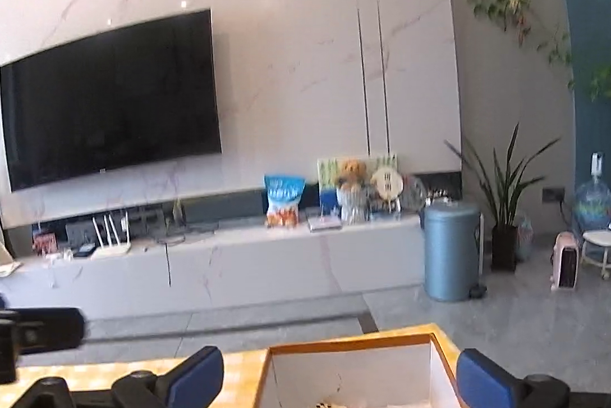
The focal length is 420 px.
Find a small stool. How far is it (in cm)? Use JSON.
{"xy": [606, 250], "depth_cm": 174.9}
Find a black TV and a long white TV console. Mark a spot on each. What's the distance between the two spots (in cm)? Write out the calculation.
Black TV: pixel (112, 98), depth: about 164.0 cm
Long white TV console: pixel (235, 261), depth: about 178.2 cm
Difference across the image: about 95.2 cm
Depth difference = 178.2 - 164.0 = 14.2 cm
Distance = sqrt(difference across the image^2 + depth difference^2) = sqrt(95.2^2 + 14.2^2) = 96.3 cm
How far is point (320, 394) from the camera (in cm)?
53.0
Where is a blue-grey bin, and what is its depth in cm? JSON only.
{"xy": [452, 250], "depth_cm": 168.0}
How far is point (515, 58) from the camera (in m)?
1.928
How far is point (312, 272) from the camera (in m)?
1.844
